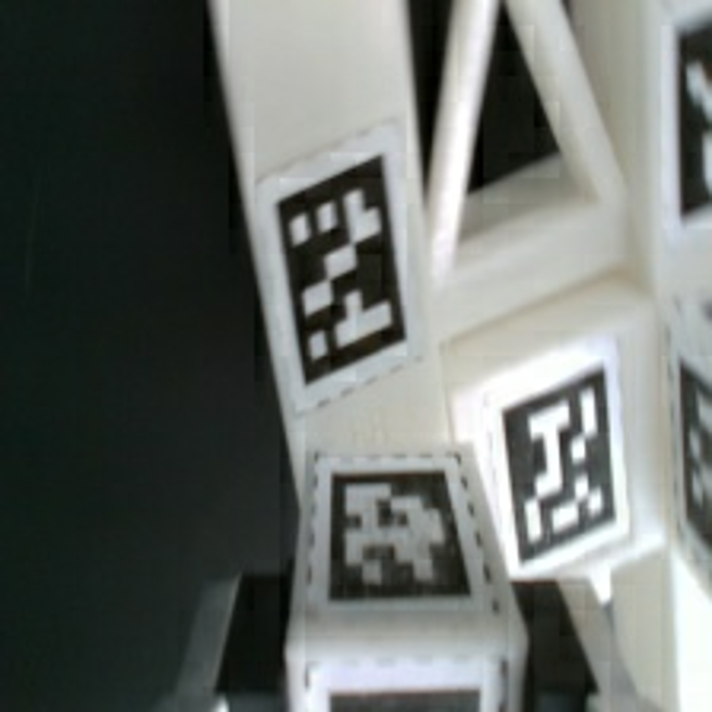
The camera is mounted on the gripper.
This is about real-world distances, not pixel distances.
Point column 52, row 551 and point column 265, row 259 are 6.6 inches apart.
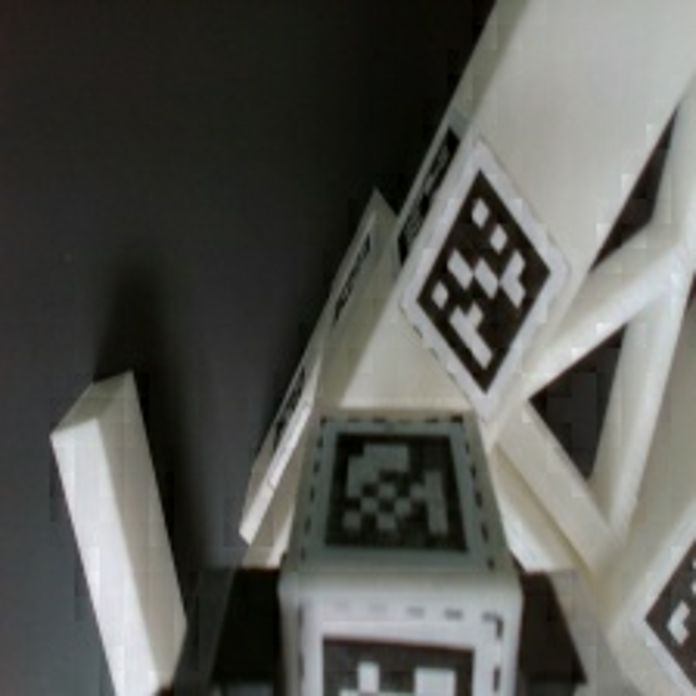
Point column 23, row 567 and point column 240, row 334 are 5.2 inches apart.
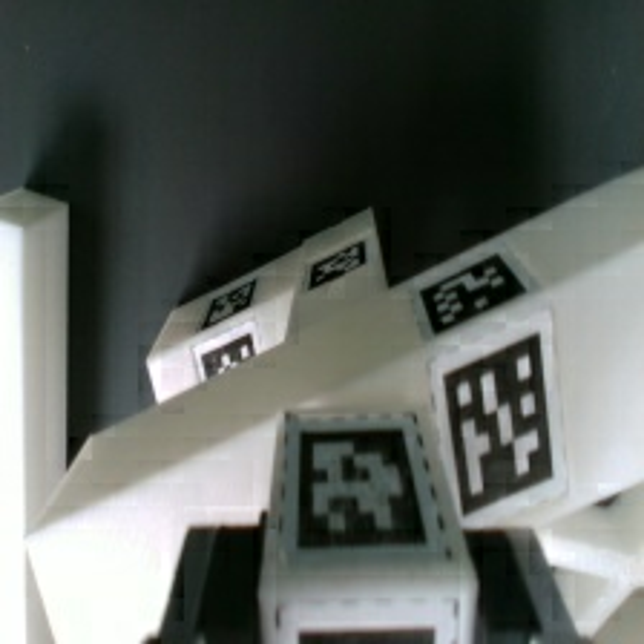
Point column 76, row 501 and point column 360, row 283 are 3.3 inches apart.
